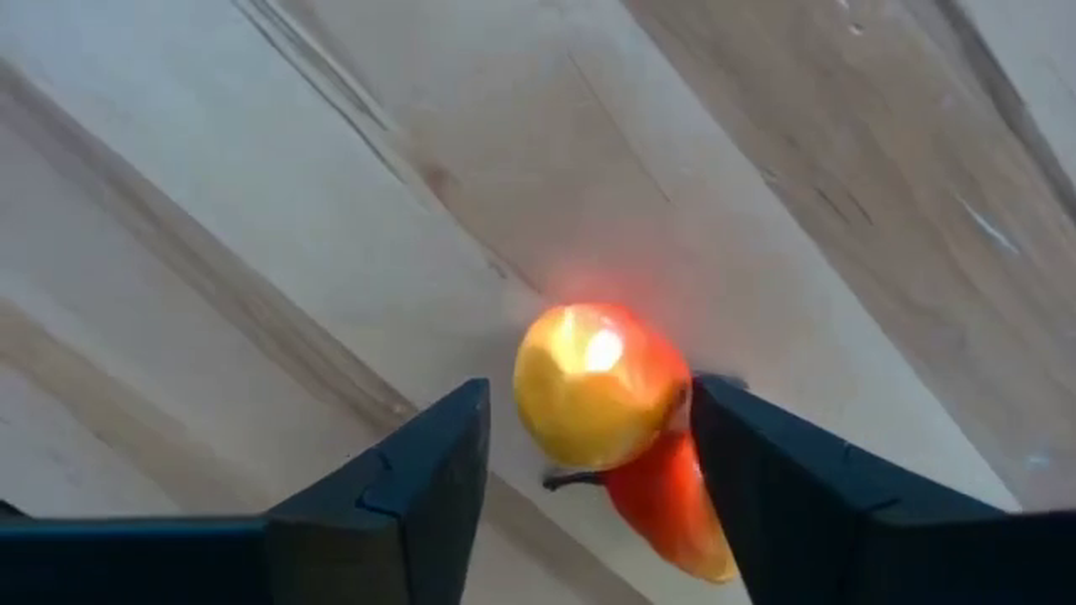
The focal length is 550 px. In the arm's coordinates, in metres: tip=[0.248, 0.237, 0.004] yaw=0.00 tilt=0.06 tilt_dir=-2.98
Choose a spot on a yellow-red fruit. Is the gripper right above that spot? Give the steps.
Yellow-red fruit: pixel (609, 404)
Where the gripper would land: (601, 395)
Offset right in the image ≈ 0.001 m
Offset up in the image ≈ 0.006 m
Image right, in the arm's axes = (cos(yaw), sin(yaw)) = (cos(0.00), sin(0.00)) = (1.000, 0.000)
Image up, in the arm's axes = (-sin(yaw), cos(yaw)) = (0.000, 1.000)
Move = offset right × image right + offset up × image up = 0.001 × (1.000, 0.000) + 0.006 × (0.000, 1.000) = (0.001, 0.006) m
Target = tip + move = (0.248, 0.237) + (0.001, 0.006) = (0.249, 0.243) m
Length of the move = √(0.001² + 0.006²) = 0.006 m
Lined up (within 0.02 m)? 0.006 < 0.02, so yes
